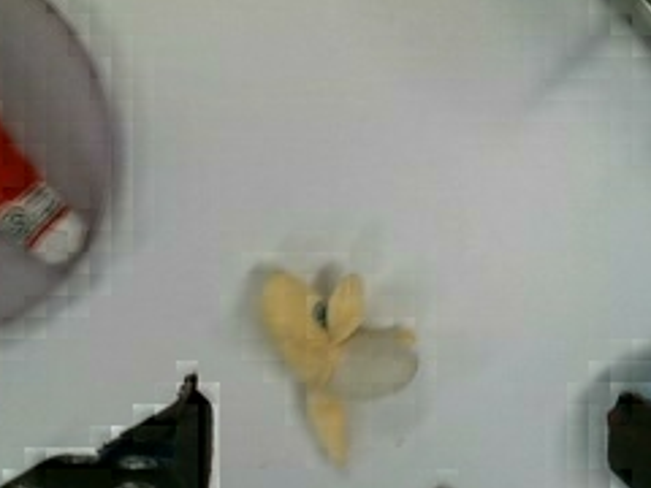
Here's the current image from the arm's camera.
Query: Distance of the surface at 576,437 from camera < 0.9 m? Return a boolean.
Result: True
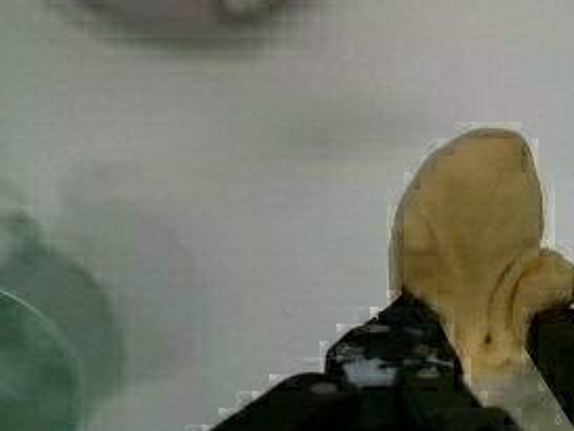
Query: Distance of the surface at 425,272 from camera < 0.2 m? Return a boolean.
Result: True
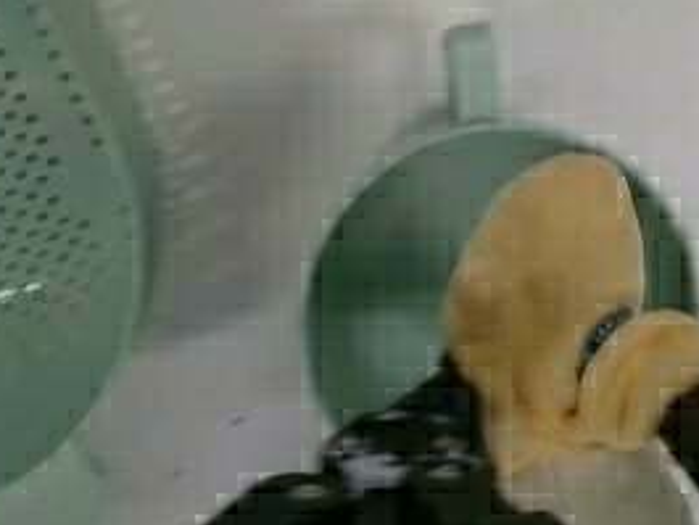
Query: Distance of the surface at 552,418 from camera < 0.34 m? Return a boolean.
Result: True
